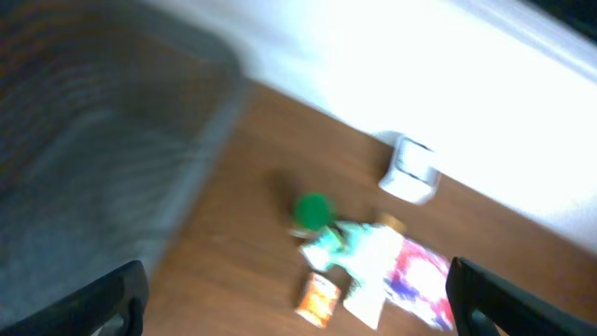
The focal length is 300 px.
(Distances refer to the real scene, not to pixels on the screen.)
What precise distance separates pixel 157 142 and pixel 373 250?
1.507 ft

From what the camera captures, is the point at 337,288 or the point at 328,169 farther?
the point at 328,169

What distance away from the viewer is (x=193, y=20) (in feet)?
2.19

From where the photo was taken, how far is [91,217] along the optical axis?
1.531ft

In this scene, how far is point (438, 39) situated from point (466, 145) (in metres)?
0.29

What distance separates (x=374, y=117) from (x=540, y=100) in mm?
324

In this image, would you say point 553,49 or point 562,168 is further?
point 562,168

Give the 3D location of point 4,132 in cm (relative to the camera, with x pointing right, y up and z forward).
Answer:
(-42.1, 5.2, 42.7)

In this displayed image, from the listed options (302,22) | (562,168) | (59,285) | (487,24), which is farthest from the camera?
(562,168)

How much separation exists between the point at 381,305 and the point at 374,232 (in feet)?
0.47

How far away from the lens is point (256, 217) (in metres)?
0.59

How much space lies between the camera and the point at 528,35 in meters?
0.49

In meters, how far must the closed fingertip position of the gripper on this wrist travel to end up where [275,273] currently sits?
0.49

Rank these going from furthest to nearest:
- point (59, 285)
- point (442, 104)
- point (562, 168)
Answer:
point (562, 168) → point (442, 104) → point (59, 285)

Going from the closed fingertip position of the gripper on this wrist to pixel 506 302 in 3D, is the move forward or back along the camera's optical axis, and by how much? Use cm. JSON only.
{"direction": "back", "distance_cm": 2.5}

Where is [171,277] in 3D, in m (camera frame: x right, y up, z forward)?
(-0.212, -0.179, 0.496)

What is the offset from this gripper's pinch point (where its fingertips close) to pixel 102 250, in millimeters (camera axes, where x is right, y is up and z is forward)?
(-298, -90, 359)

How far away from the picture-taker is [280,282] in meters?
0.55

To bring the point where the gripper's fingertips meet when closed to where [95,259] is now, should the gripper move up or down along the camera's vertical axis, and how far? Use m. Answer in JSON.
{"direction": "down", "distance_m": 0.100}

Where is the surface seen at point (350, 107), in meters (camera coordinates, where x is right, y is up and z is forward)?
(0.122, 0.148, 0.735)

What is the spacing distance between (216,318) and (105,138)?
1.181 ft

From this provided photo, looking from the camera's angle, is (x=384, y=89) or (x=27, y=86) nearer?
(x=27, y=86)

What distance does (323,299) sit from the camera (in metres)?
0.54

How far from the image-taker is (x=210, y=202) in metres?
0.57

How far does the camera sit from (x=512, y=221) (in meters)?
0.84

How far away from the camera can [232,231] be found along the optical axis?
0.56 meters

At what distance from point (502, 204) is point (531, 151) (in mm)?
234
